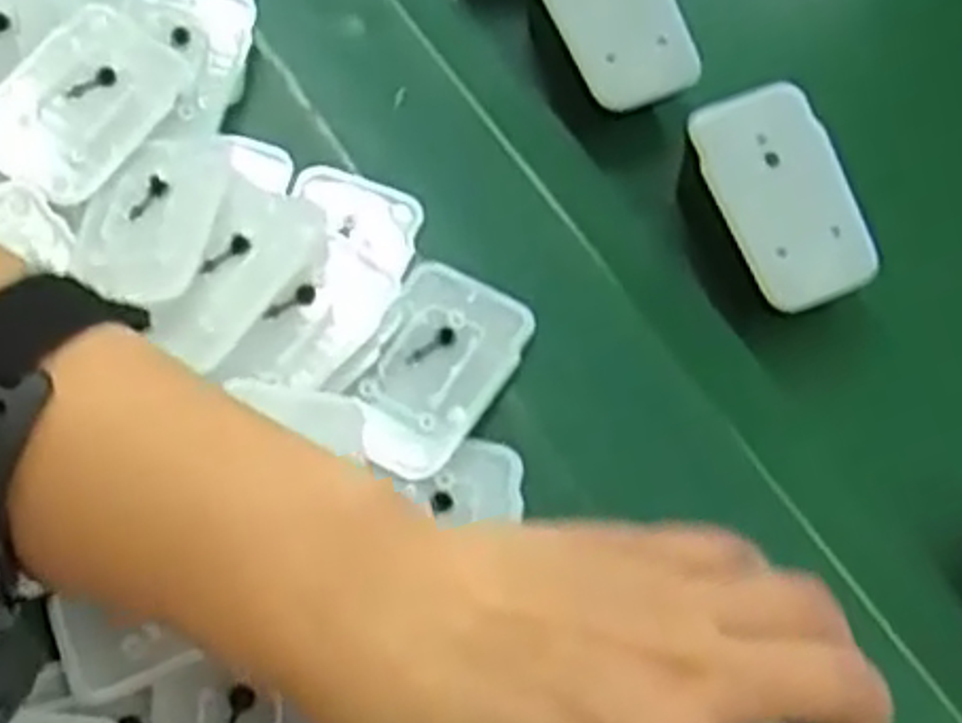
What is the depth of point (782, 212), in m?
0.398
